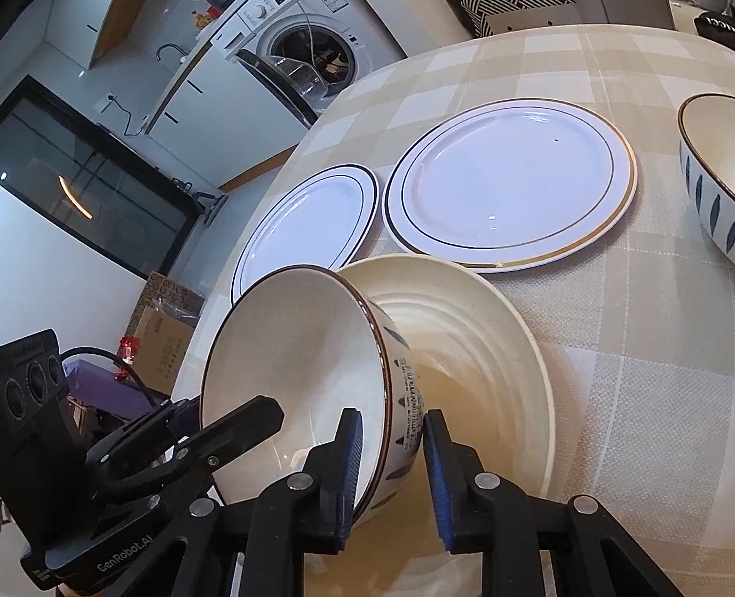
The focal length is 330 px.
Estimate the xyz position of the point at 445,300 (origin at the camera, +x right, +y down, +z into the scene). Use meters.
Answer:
(0.041, 0.001, 0.170)

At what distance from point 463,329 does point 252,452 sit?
0.13 m

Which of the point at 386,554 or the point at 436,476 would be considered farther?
the point at 386,554

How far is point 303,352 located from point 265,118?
5.540ft

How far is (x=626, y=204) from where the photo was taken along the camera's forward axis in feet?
0.45

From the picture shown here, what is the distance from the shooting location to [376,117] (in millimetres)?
376

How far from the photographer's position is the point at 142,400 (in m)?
1.16

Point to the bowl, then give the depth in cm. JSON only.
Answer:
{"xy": [296, 355], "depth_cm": 17.0}

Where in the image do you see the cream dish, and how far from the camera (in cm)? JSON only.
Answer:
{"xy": [483, 355], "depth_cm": 14.7}

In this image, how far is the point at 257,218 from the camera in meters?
0.42

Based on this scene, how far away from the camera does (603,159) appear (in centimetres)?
16.0

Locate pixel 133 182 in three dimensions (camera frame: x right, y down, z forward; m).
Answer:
(-1.631, -0.863, 1.753)

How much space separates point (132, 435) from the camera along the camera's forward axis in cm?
14.1

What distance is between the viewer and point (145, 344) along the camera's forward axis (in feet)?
3.58

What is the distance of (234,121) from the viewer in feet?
4.99

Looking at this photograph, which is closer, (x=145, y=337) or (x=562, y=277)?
(x=562, y=277)

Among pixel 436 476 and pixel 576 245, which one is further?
pixel 576 245

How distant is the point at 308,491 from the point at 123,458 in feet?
0.47

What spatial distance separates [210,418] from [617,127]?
1.098ft
